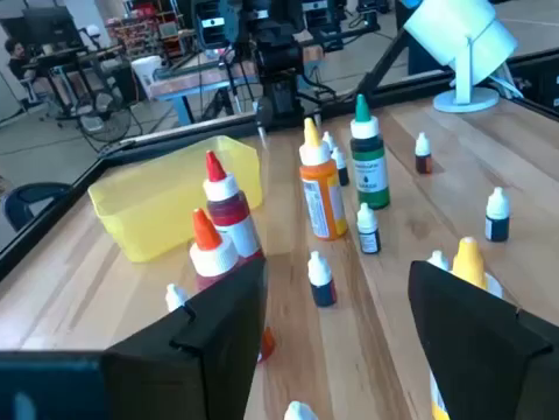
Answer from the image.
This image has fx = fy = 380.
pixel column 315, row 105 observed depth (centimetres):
74.4
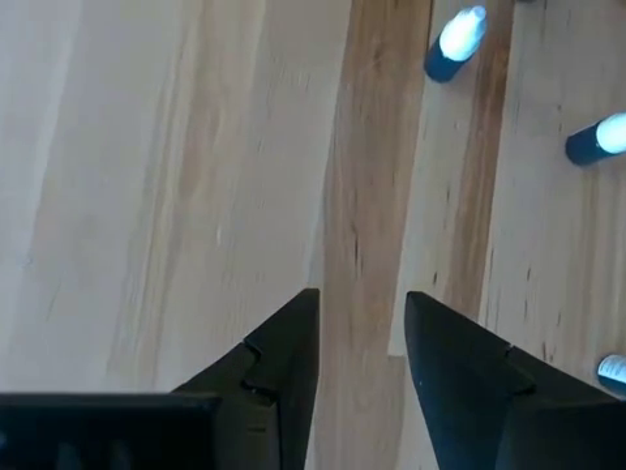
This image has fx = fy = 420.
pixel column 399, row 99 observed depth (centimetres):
22.2
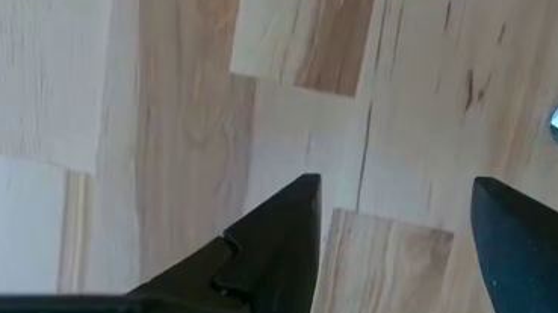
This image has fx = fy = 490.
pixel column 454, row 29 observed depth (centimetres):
15.1
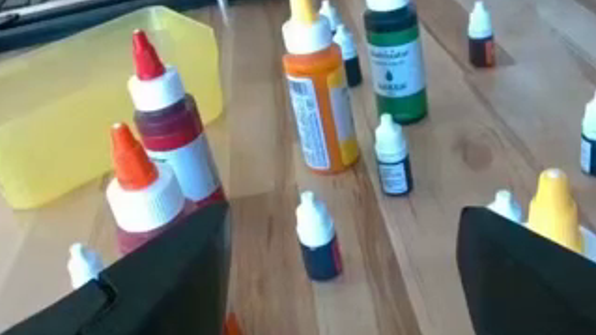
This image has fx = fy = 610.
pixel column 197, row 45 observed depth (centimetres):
45.0
